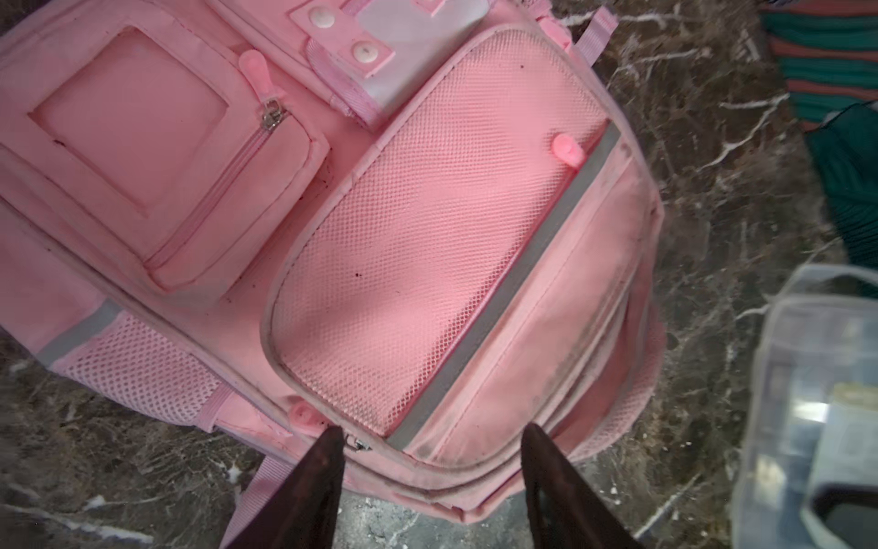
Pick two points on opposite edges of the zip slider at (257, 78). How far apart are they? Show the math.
Actual size ≈ 4.5 cm
Edge pixels: (247, 51), (276, 126)
Size in pixels = √((276 - 247)² + (126 - 51)²) = 80 px
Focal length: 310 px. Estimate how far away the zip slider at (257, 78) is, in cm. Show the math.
Depth = focal length × actual size / size in pixels = 310 × 4.5 / 80 = 17.4 cm
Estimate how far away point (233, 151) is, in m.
0.160
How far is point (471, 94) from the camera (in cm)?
16.8
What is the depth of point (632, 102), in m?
0.320
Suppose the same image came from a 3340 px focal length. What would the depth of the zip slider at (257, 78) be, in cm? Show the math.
Depth = focal length × actual size / size in pixels = 3340 × 4.5 / 80 = 187.9 cm
